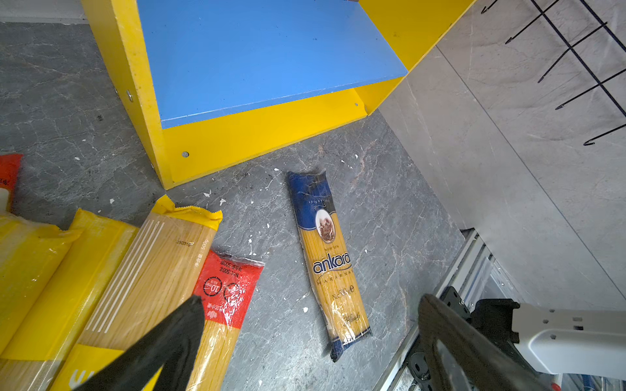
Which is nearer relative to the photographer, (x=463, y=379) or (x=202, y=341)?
(x=463, y=379)

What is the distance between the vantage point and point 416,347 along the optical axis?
0.391m

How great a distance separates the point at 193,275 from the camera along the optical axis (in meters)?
0.261

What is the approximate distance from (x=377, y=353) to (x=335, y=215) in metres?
0.220

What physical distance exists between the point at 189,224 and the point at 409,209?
0.465 meters

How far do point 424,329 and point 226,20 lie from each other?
1.216 ft

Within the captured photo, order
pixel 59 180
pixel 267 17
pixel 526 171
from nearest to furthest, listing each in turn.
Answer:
pixel 59 180 → pixel 267 17 → pixel 526 171

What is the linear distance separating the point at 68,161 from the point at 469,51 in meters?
0.745

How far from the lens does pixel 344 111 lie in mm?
546

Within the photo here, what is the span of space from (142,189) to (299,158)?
25.7 cm

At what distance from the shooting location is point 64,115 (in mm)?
297

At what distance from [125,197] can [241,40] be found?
25.0 centimetres

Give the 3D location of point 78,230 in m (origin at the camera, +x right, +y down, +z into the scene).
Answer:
(-0.254, 0.046, 0.237)

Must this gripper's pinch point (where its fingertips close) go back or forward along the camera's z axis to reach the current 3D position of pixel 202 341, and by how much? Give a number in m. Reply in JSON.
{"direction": "forward", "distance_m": 0.153}

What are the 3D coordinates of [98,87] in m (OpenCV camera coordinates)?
(-0.323, -0.138, 0.329)

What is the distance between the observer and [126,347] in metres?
0.211

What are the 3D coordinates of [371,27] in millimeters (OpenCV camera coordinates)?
(133, -333, 494)

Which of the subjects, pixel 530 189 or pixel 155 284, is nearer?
pixel 155 284

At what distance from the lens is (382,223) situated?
0.475 m

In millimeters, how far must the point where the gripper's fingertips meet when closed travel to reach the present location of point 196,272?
225

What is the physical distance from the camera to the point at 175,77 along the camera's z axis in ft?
0.747

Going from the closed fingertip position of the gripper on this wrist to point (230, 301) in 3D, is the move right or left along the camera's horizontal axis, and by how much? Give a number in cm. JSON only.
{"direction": "left", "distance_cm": 10.3}

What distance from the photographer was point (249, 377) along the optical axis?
0.908 feet

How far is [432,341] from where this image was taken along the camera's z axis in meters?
0.086

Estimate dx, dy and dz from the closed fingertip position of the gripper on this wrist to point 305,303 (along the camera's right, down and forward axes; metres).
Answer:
(-0.010, 0.122, 0.247)

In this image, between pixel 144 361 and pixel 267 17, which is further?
pixel 267 17

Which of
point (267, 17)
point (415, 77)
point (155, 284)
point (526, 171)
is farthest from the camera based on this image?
point (415, 77)
